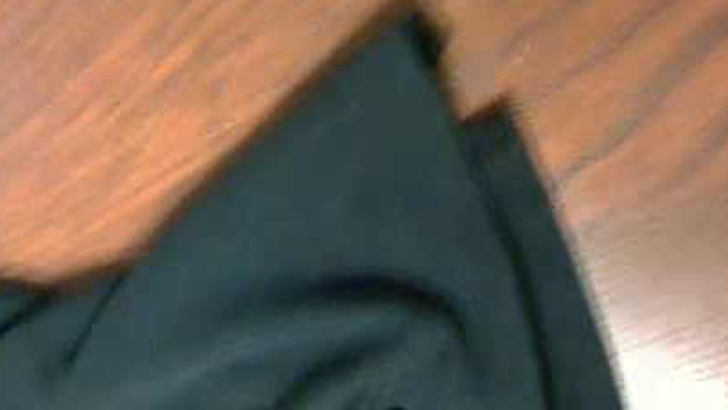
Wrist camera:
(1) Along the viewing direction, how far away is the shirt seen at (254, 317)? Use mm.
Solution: 231 mm
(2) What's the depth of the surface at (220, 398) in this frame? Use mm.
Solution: 249 mm
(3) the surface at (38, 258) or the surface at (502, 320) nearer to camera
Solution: the surface at (502, 320)
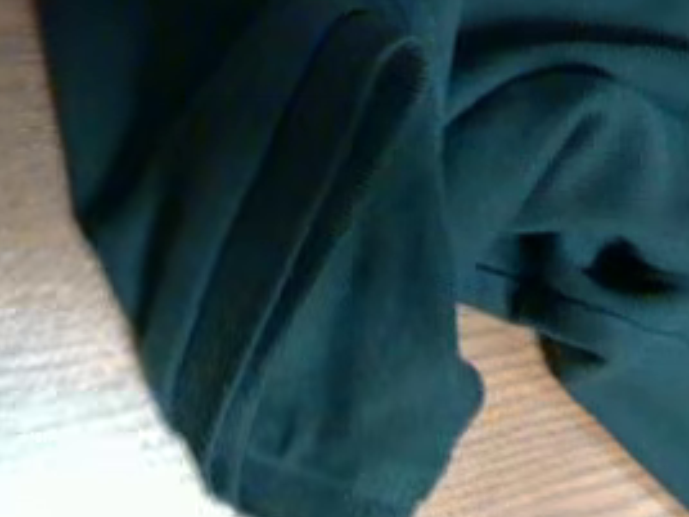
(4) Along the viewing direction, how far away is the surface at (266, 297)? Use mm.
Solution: 158 mm
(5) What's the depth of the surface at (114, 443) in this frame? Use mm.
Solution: 180 mm
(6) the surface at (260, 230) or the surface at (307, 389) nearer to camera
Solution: the surface at (260, 230)
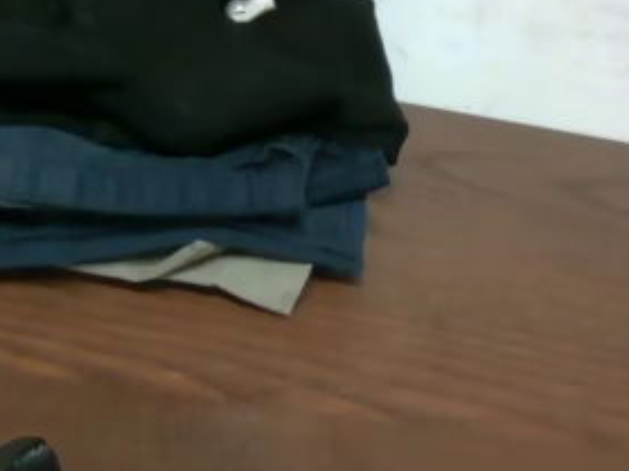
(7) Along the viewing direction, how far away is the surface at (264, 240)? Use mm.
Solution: 365 mm
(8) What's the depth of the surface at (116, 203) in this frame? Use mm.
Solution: 340 mm
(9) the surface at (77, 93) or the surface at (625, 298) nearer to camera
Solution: the surface at (77, 93)
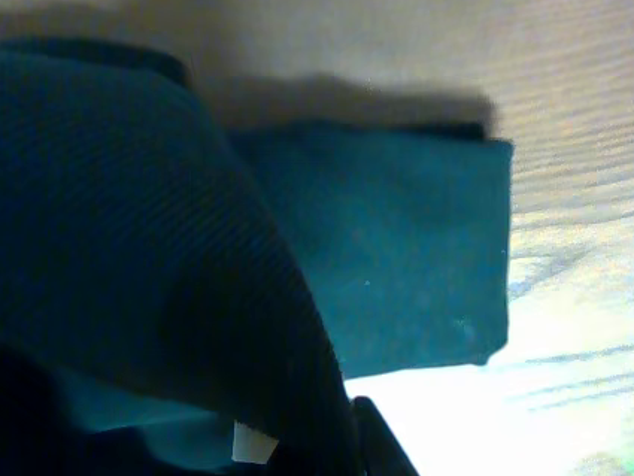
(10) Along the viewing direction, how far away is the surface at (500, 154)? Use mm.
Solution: 215 mm
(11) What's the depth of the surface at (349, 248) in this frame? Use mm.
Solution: 221 mm
